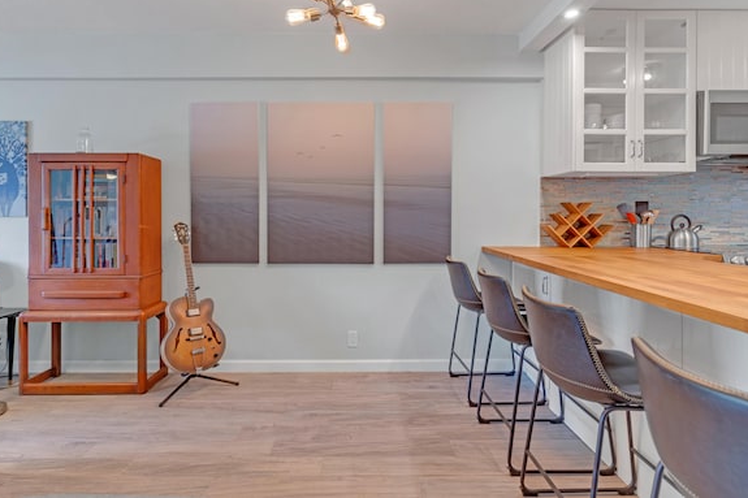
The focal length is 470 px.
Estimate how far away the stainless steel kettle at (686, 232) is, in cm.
319.3
